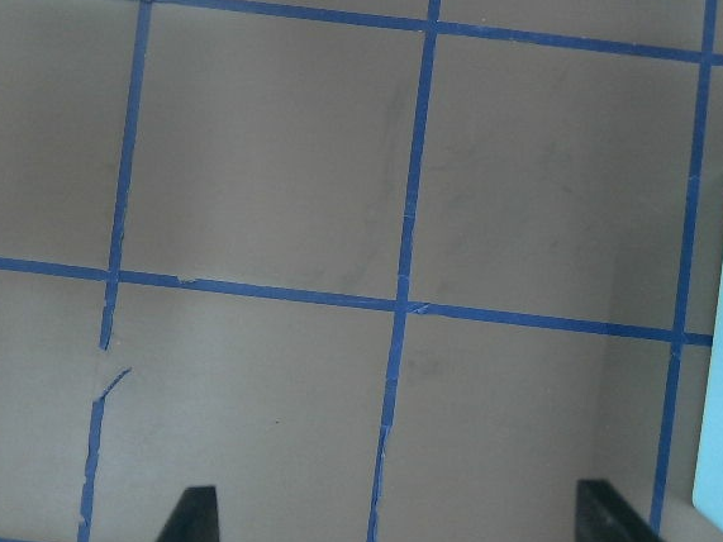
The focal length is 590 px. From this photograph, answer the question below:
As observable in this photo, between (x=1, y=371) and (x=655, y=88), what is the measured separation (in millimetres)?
606

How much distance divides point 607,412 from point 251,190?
35.7cm

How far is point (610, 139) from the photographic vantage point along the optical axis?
0.501 meters

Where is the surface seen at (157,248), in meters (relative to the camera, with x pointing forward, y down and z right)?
(0.494, -0.019, -0.173)

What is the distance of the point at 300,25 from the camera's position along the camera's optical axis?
49.7cm

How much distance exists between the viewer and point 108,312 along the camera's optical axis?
0.493 meters

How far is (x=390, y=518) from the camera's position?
0.496 m

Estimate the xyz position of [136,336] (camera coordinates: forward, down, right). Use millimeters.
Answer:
(493, 55, -191)

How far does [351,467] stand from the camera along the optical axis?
0.495 metres

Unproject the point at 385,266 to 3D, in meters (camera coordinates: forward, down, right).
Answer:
(0.497, -0.004, 0.020)

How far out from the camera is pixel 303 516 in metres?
0.494

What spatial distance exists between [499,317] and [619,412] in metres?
0.131

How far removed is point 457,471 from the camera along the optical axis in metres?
0.497

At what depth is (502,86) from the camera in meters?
0.500

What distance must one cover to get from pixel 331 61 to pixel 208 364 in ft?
0.908

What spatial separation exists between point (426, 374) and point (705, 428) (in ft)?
0.785

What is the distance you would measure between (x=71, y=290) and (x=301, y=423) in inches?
8.89

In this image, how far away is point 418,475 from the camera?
49.6cm
